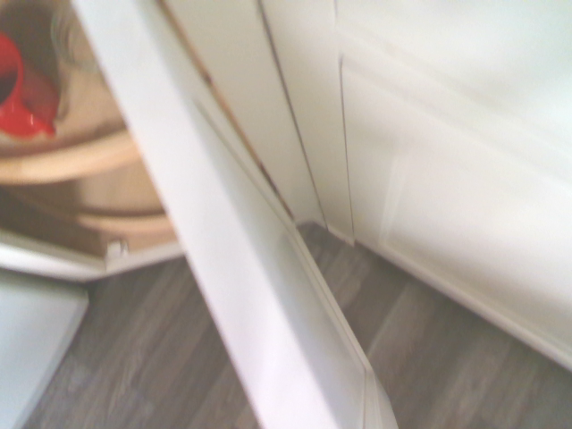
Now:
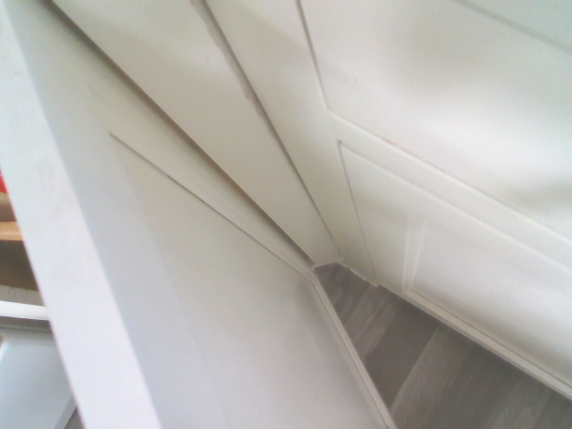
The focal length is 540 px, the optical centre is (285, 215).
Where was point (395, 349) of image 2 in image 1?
[369, 303]
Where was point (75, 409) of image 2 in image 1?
[57, 364]
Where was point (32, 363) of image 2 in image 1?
[20, 311]
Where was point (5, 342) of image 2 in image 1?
out of view
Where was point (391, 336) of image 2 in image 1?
[365, 290]
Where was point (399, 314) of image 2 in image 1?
[373, 270]
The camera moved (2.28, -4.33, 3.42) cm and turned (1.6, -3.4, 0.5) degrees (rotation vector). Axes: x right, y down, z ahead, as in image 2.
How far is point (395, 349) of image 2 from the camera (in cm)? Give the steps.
In image 1: (369, 303)
Lens distortion: small
Corrected for the turn = (369, 303) rotated by (-1.6, 3.4, -0.5) degrees = (404, 319)
Shift in y = 319 - 349 = -30 px
Pixels from centre = 319 - 215 = 104 px
Depth = (focal length * move down - pixels from centre * move ahead) / shift = (540 * (-4.33) - 104 * 3.42) / (-30) = (-2338.2 - 355.68) / (-30) = -2693.88 / (-30) = 89.8 cm
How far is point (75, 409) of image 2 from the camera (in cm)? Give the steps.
In image 1: (57, 364)
Lens distortion: small
Corrected for the turn = (57, 364) rotated by (-1.6, 3.4, -0.5) degrees = (94, 379)
Shift in y = 379 - 409 = -30 px
Pixels from centre = 379 - 215 = 164 px
Depth = (focal length * move down - pixels from centre * move ahead) / shift = (540 * (-4.33) - 164 * 3.42) / (-30) = (-2338.2 - 560.88) / (-30) = -2899.08 / (-30) = 96.6 cm
